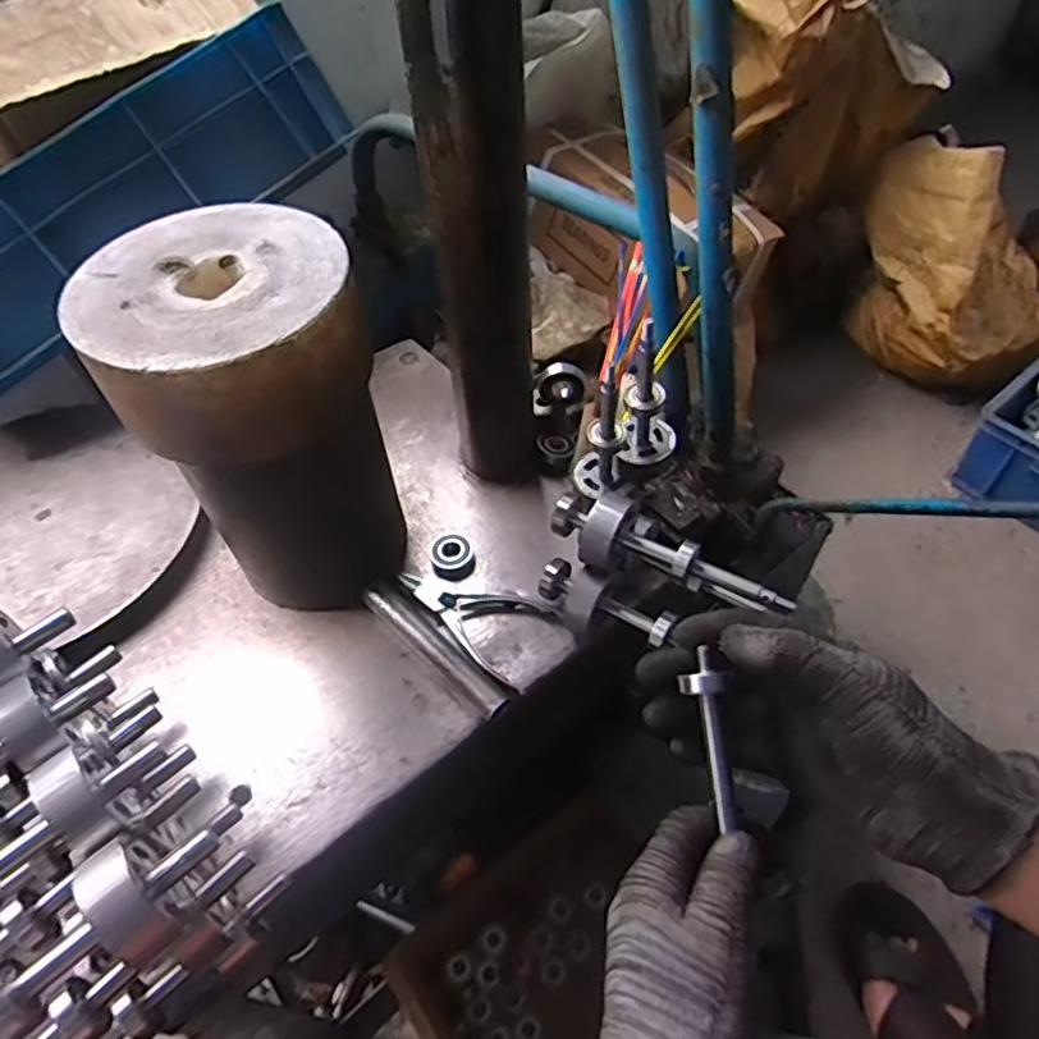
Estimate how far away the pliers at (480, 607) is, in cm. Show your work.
Edges: (399, 577), (559, 623)
Real span across the line of sight ≈ 12.2 cm
Apparent span = √((559 − 399)² + (623 − 577)²) = 166 px
Focal length ≈ 720 px
Distance = focal length × real span ÷ apparent span = 720 × 12.2 ÷ 166 = 52.9 cm
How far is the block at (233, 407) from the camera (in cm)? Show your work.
Edges: (153, 221), (398, 575)
Real span across the line of sight ≈ 28.2 cm
Apparent span = √((398 − 153)² + (575 − 221)²) = 431 px
Distance = focal length × real span ÷ apparent span = 720 × 28.2 ÷ 431 = 47.1 cm
